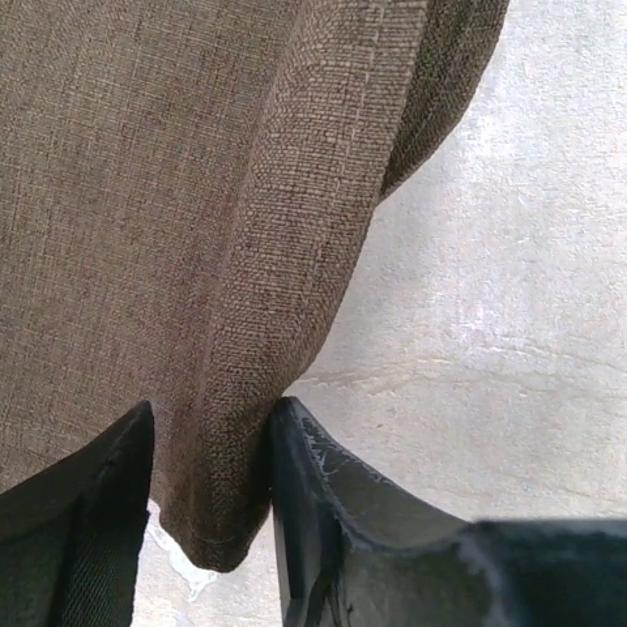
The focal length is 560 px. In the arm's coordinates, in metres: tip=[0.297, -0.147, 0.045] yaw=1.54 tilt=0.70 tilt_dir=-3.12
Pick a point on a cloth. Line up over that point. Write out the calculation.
Cloth: pixel (34, 196)
Where the gripper would land: (219, 413)
Offset right in the picture ~ -0.058 m
Offset up in the picture ~ 0.058 m
Picture right, in the arm's axes = (cos(yaw), sin(yaw)) = (cos(1.54), sin(1.54)) = (0.031, 1.000)
Picture up, in the arm's axes = (-sin(yaw), cos(yaw)) = (-1.000, 0.031)
Move = offset right * picture right + offset up * picture up = -0.058 * (0.031, 1.000) + 0.058 * (-1.000, 0.031) = (-0.060, -0.056) m
Goal = tip + move = (0.297, -0.147) + (-0.060, -0.056) = (0.237, -0.203) m
Length of the move = sqrt((-0.060)**2 + (-0.056)**2) = 0.082 m
Lined up already (within 0.02 m)? 0.082 >= 0.02, so no
